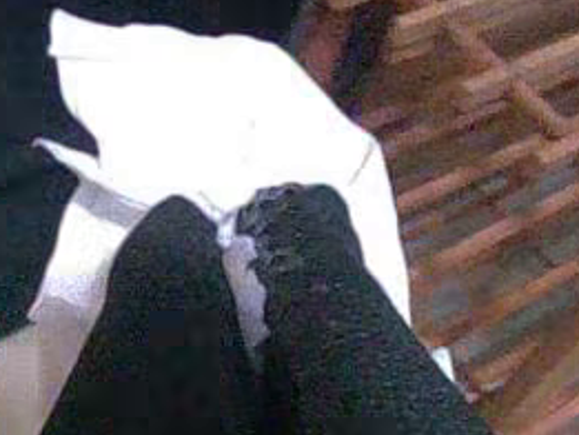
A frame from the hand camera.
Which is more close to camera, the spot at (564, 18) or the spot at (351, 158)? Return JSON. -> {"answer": "spot at (351, 158)"}
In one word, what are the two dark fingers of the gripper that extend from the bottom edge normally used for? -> Grasping
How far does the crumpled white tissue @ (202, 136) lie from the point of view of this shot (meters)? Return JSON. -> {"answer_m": 0.113}
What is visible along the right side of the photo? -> It is a brown surface of wooden-looking slats.
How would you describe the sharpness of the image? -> Blurry and grainy
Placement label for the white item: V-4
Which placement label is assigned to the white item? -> V-4
